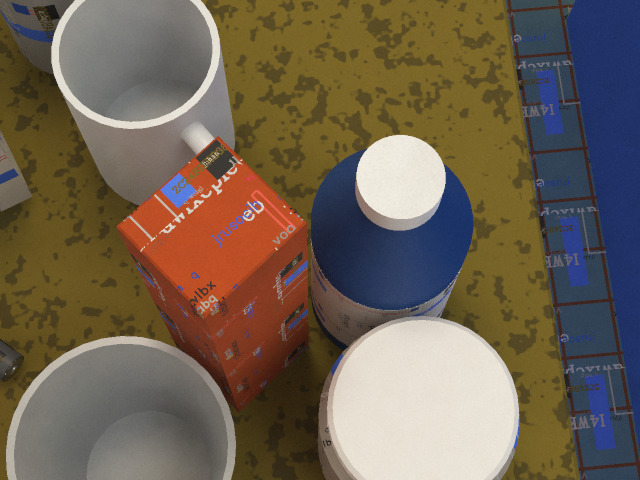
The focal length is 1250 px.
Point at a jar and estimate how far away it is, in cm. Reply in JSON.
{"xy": [418, 406], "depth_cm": 46.0}
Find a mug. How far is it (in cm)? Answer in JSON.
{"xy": [142, 83], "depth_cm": 60.1}
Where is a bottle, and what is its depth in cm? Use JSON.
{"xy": [386, 238], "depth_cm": 43.7}
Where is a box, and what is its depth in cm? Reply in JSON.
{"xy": [225, 270], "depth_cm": 38.4}
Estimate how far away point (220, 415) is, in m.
0.480
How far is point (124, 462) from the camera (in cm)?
54.9
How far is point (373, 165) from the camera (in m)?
0.421
